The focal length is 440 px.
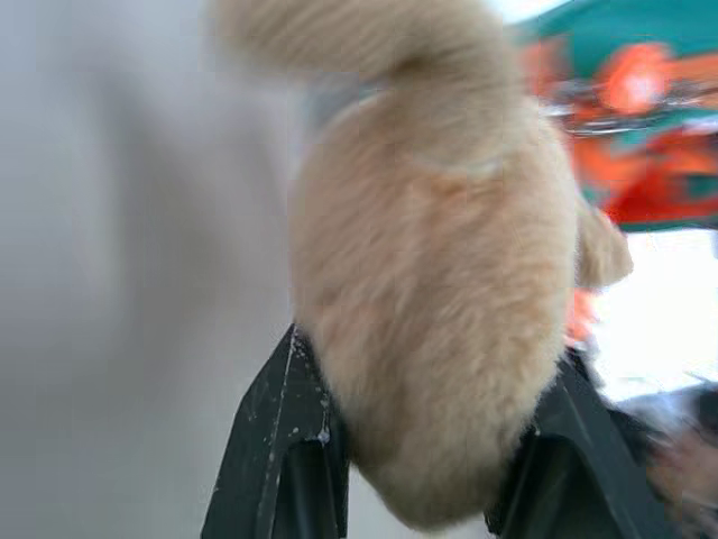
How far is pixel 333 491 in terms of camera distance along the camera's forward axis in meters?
0.064

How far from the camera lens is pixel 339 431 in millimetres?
64

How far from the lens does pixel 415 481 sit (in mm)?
61

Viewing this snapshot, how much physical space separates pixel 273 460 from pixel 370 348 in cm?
2.0

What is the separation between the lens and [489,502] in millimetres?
63

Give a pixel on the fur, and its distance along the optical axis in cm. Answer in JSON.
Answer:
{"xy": [438, 338], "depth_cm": 5.8}

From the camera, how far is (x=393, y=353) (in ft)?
0.200

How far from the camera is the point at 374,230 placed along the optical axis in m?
0.061

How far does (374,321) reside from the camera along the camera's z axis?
0.061 meters

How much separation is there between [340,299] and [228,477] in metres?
0.028

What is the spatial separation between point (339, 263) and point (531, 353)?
0.028m

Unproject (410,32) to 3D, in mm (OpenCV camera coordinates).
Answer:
(6, -29, 53)

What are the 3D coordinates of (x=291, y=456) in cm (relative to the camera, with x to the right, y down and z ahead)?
(-0.9, 2.5, 6.0)

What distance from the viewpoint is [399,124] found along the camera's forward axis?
0.059 meters
